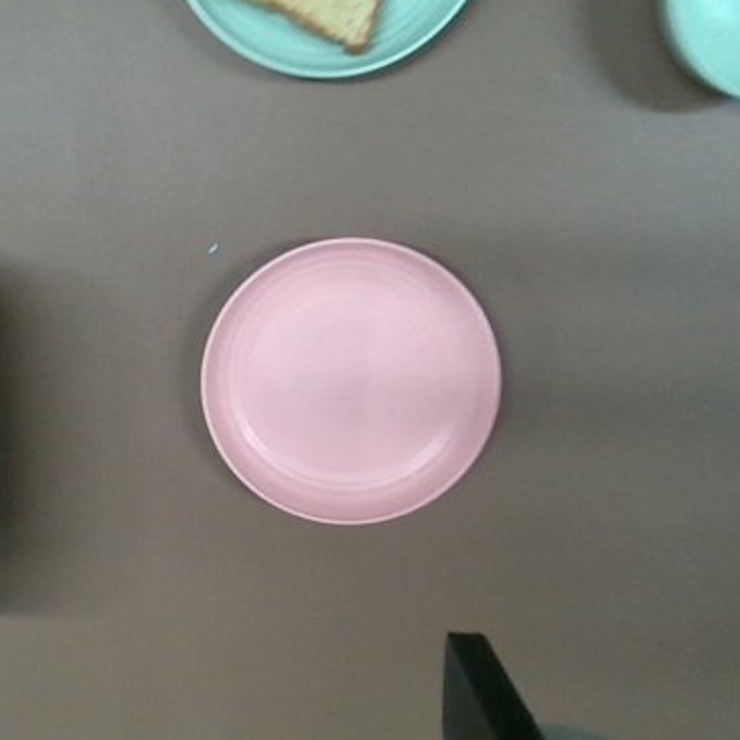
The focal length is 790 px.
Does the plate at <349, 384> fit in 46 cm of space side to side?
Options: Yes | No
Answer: Yes
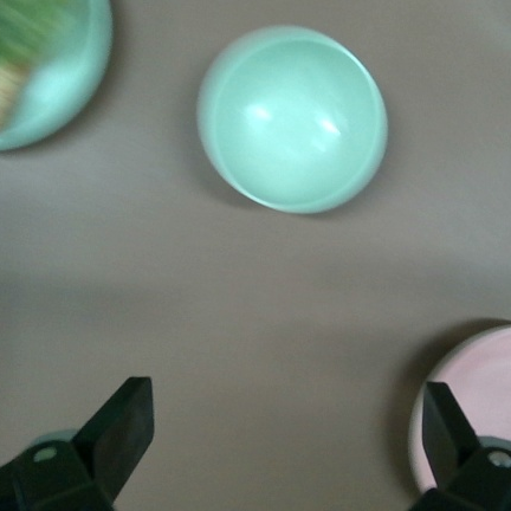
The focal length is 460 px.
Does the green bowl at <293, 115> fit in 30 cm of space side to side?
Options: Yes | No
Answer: Yes
